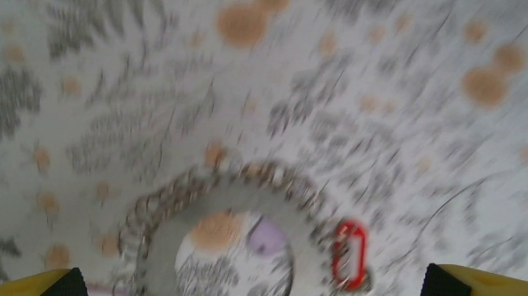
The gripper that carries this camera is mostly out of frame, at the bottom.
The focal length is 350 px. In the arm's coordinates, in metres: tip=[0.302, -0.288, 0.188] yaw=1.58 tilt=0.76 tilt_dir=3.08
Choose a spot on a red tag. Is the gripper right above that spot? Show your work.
Red tag: pixel (349, 253)
Spot straight below the gripper: (238, 272)
Error right in the picture ≈ 0.083 m
Error up in the picture ≈ 0.012 m
Picture right, in the arm's axes = (cos(yaw), sin(yaw)) = (cos(1.58), sin(1.58)) = (-0.009, 1.000)
Picture up, in the arm's axes = (-sin(yaw), cos(yaw)) = (-1.000, -0.009)
Move = error right · picture right + error up · picture up = 0.083 · (-0.009, 1.000) + 0.012 · (-1.000, -0.009) = (-0.013, 0.083) m
Goal = tip + move = (0.302, -0.288) + (-0.013, 0.083) = (0.289, -0.205) m
Distance to move = √((-0.013)² + 0.083²) = 0.084 m
Lined up (within 0.02 m)? 0.084 ≥ 0.02, so no
